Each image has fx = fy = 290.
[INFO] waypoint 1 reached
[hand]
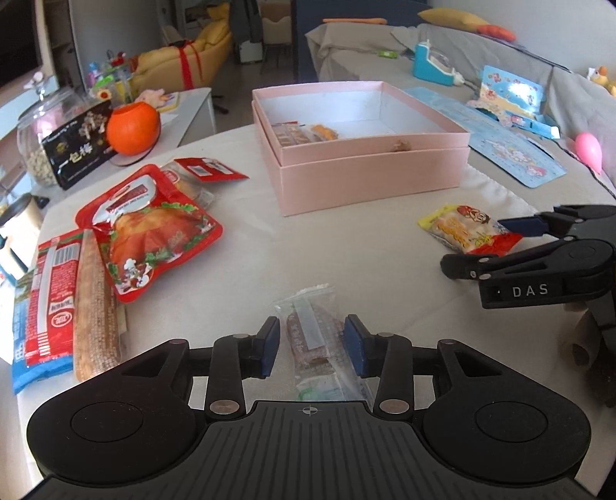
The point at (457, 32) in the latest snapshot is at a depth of 41.3 inches.
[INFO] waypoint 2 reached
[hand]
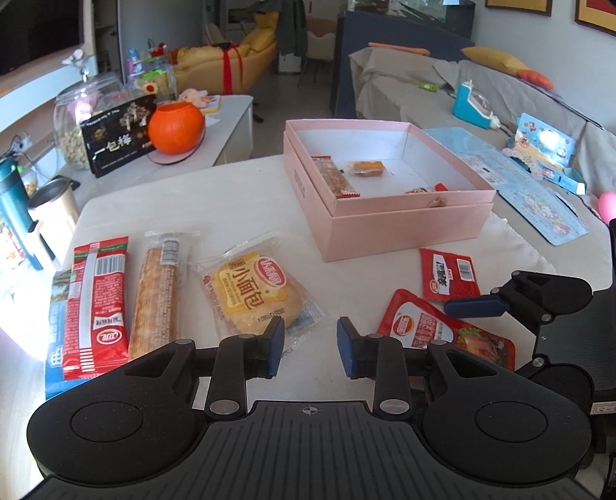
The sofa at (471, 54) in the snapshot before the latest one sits 39.7 inches from the camera.
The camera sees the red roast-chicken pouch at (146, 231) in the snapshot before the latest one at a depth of 7.7 inches.
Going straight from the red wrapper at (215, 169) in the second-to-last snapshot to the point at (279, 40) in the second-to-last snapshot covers 120.2 inches.
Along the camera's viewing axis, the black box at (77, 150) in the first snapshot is 21.5 inches out.
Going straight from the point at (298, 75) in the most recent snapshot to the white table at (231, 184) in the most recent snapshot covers 155.2 inches.
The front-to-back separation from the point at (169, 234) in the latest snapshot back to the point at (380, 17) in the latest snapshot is 44.9 inches.
